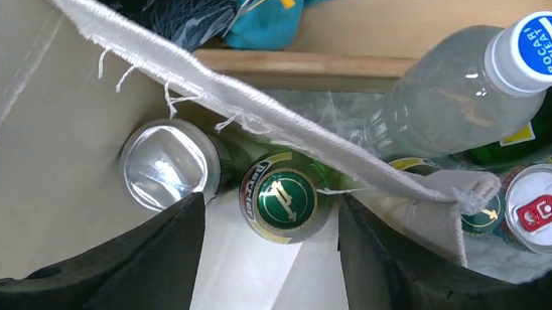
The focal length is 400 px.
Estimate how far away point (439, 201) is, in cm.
9.8
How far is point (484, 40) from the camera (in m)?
0.182
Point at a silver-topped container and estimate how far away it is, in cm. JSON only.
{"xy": [171, 161], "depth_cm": 20.8}
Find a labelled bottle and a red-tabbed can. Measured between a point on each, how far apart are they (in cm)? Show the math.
Labelled bottle: at (475, 89), depth ≈ 18.4 cm
Red-tabbed can: at (550, 202), depth ≈ 22.2 cm
Gap in the image plane ≈ 8.4 cm
Depth gap = 22.2 − 18.4 = 3.8 cm
Total distance = √(gap in the image plane² + depth gap²) = √(8.4² + 3.8²) = 9.2 cm
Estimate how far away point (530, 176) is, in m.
0.225
